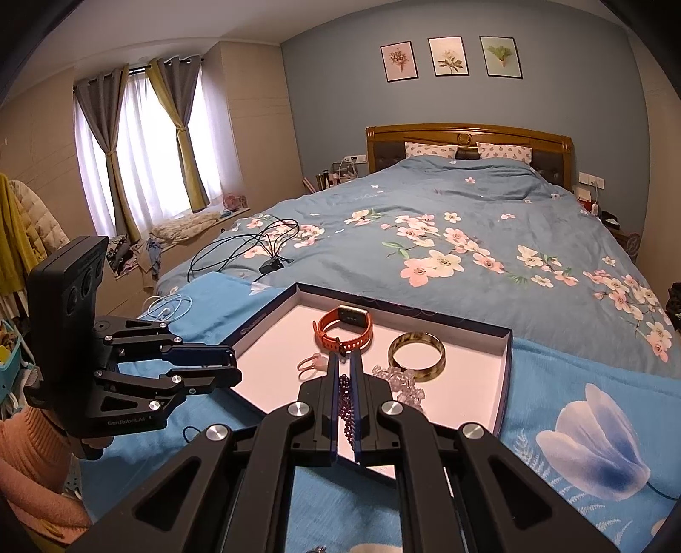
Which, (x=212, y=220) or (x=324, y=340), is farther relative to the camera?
(x=212, y=220)

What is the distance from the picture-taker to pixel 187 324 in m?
0.38

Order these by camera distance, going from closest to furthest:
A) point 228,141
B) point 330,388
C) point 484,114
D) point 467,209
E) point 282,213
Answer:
point 330,388 < point 467,209 < point 282,213 < point 484,114 < point 228,141

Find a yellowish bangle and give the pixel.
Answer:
[417, 351]

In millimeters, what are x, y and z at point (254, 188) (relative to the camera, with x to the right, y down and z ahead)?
(-878, -1067, 2375)

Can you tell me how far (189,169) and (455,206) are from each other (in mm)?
2362

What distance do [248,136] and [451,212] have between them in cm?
221.4

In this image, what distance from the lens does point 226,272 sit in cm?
78.5

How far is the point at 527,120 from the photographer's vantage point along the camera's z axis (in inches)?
50.35

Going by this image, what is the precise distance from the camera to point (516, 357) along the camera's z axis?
0.763 ft

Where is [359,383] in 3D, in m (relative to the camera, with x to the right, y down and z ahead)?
(0.007, 0.033, 0.095)

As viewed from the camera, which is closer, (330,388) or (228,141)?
(330,388)

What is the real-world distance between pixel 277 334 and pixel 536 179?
5.894 ft

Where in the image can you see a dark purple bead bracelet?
(347, 408)

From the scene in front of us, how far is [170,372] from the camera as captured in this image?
0.476ft

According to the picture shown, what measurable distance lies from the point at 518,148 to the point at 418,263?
1.66 meters

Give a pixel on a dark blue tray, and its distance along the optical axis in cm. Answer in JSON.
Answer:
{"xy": [506, 366], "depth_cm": 21.0}

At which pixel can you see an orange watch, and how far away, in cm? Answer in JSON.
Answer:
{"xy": [344, 327], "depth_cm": 32.8}

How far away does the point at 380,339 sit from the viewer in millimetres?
301

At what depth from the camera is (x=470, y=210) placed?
0.88 meters

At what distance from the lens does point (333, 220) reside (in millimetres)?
1005
